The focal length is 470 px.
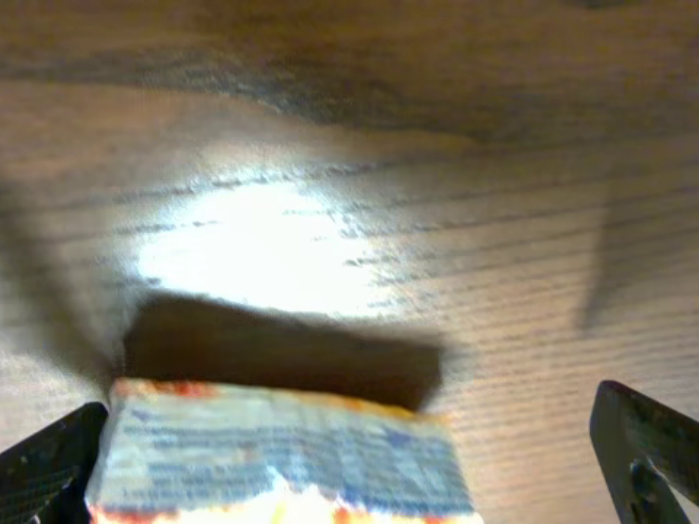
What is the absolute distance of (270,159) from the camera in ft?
0.253

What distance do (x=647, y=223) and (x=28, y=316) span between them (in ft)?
0.401

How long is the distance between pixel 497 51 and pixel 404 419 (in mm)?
76

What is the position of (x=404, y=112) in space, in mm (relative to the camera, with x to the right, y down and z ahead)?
(9, -24, 76)

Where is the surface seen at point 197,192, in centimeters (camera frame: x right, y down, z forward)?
(-2.5, -1.2, 7.8)

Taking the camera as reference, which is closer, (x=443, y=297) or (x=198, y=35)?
(x=198, y=35)

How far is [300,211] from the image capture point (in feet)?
0.273

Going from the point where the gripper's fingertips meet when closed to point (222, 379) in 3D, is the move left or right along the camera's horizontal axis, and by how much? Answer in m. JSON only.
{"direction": "left", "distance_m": 0.026}

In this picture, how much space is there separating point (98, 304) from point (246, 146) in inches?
1.67

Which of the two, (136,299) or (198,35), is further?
(136,299)

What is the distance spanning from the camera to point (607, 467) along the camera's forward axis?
0.291 ft

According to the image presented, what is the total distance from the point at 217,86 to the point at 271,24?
1.2cm

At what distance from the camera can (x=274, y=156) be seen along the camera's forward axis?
0.077 metres

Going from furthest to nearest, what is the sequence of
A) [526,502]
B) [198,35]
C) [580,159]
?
[526,502]
[580,159]
[198,35]

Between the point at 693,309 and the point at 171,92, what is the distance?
0.122m

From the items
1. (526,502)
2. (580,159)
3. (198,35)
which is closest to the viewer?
(198,35)

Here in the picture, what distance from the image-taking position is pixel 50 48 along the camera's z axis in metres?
0.064

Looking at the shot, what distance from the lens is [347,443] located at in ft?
0.313

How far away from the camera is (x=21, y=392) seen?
0.315ft

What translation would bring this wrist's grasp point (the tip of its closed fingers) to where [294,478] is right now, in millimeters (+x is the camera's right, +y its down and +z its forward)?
(-8, 5, -10)

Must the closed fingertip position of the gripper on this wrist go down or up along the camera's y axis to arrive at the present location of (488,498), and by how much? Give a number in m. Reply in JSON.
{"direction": "down", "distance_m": 0.039}

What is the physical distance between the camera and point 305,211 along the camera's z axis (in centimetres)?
8.3

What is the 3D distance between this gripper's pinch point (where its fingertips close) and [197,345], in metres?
0.034

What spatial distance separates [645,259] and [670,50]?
0.043 m

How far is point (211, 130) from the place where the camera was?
0.241 feet

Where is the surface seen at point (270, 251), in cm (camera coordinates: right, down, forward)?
(-1.5, -0.2, 8.7)
